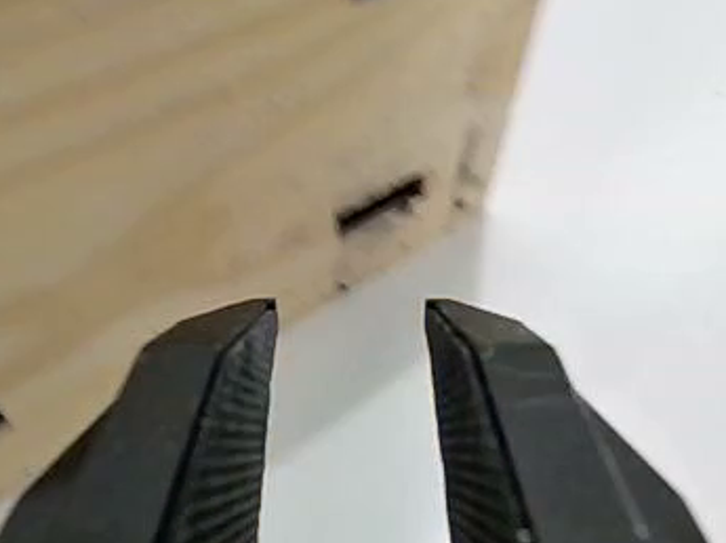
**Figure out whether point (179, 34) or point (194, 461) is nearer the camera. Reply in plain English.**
The nearer one is point (194, 461).

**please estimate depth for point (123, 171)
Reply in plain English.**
It's roughly 4.9 inches from the lens.

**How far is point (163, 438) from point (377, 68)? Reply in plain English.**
4.5 inches or so.

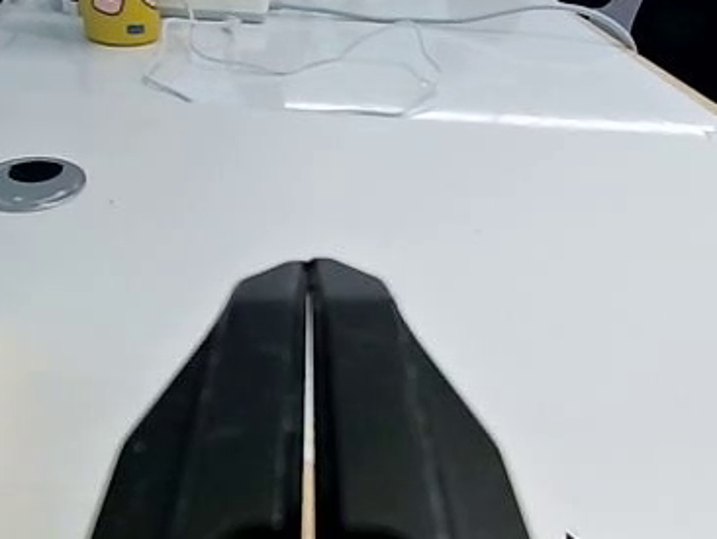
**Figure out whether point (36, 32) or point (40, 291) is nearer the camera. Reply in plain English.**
The nearer one is point (40, 291).

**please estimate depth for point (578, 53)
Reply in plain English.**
It's roughly 25.7 inches from the lens.

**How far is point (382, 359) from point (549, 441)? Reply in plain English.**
6.8 inches or so.

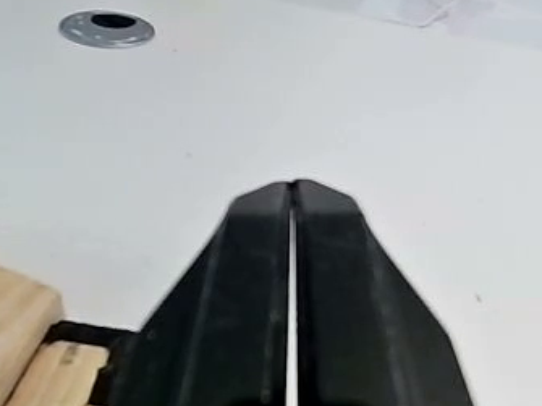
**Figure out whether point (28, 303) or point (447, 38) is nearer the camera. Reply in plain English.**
The nearer one is point (28, 303).

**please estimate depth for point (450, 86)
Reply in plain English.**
It's roughly 13.1 inches from the lens.

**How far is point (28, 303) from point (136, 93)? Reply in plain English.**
6.2 inches or so.

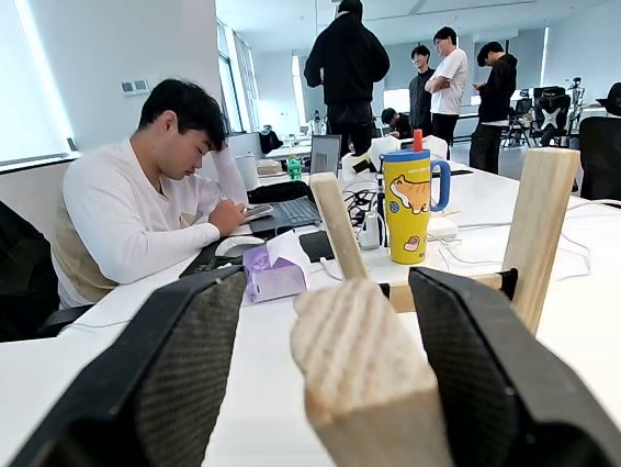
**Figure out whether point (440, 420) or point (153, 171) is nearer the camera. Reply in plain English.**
The nearer one is point (440, 420).

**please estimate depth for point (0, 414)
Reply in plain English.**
It's roughly 15.0 inches from the lens.

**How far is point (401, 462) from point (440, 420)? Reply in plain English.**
0.5 inches or so.

